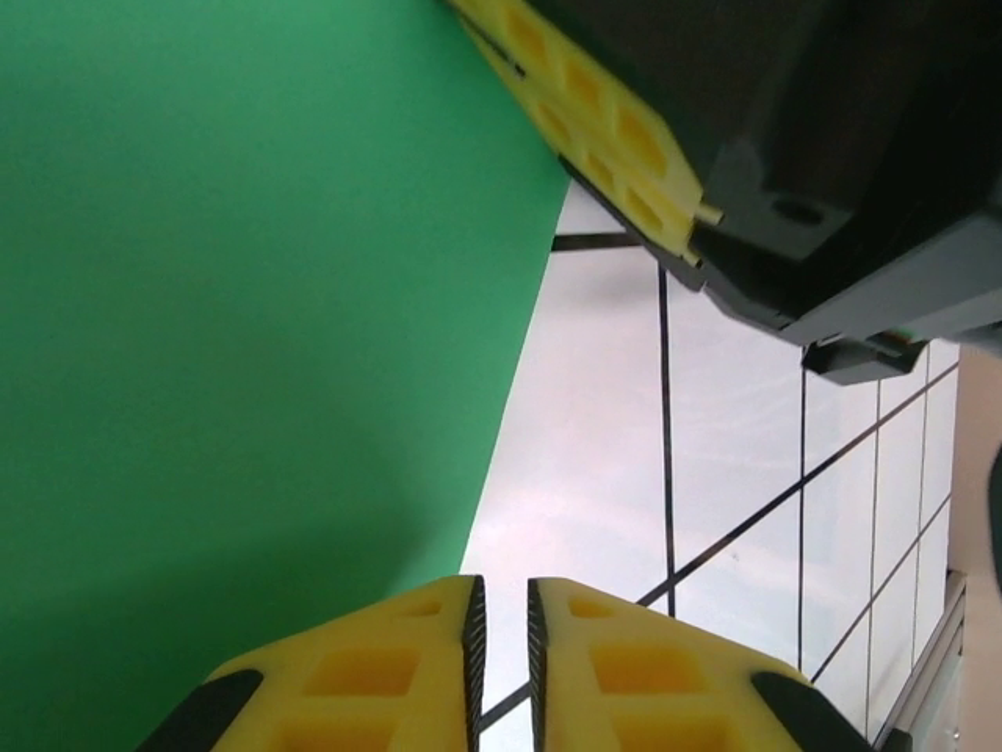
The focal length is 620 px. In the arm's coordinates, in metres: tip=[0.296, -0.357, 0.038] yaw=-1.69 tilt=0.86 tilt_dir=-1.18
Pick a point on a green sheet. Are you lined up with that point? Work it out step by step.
Green sheet: at (279, 210)
Going straight down, the gripper lands at: (395, 556)
Error right in the picture: about -0.020 m
Error up in the picture: about 0.059 m
Picture right, in the arm's axes = (cos(yaw), sin(yaw)) = (cos(-1.69), sin(-1.69)) = (-0.119, -0.993)
Picture up, in the arm's axes = (-sin(yaw), cos(yaw)) = (0.993, -0.119)
Move = error right * picture right + error up * picture up = -0.020 * (-0.119, -0.993) + 0.059 * (0.993, -0.119) = (0.061, 0.013) m
Target = tip + move = (0.296, -0.357) + (0.061, 0.013) = (0.357, -0.344) m
Length of the move = sqrt(0.061^2 + 0.013^2) = 0.062 m
Lined up (within 0.02 m)? 0.062 >= 0.02, so no
